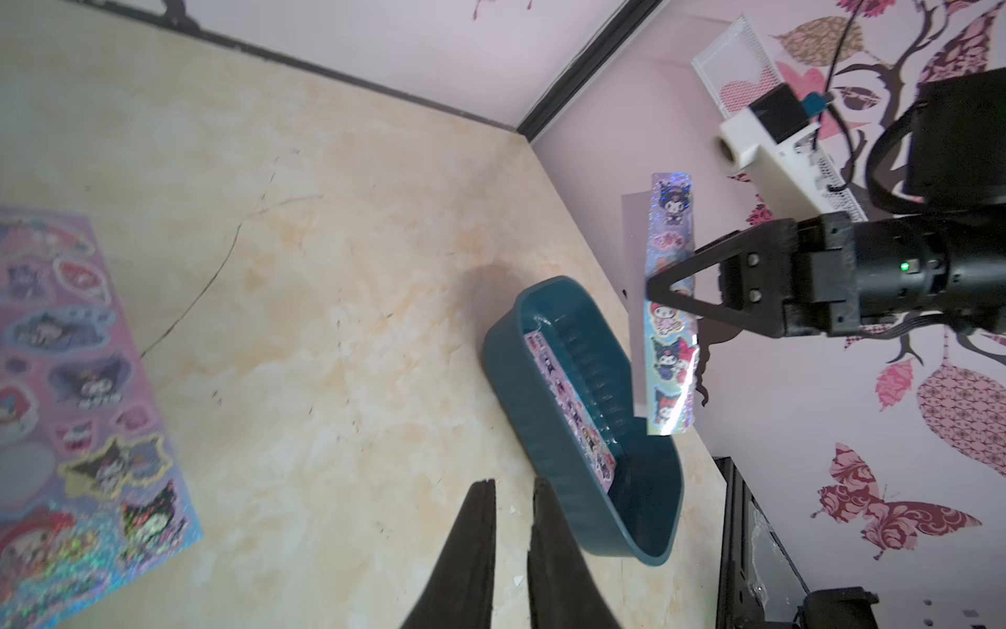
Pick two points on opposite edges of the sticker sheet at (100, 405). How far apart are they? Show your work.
Physical span ≈ 14.7 cm
Edges: (100, 253), (100, 597)
Span in the image = 597 - 253 = 344 px
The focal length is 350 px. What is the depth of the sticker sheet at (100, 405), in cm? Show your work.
Distance = focal length × physical span / span in the image = 350 × 14.7 / 344 = 15.0 cm
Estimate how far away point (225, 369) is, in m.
0.20
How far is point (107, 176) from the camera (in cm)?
19.9
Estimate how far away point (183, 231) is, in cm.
21.2
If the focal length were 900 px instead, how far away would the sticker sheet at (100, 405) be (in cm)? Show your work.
Distance = focal length × physical span / span in the image = 900 × 14.7 / 344 = 38.5 cm
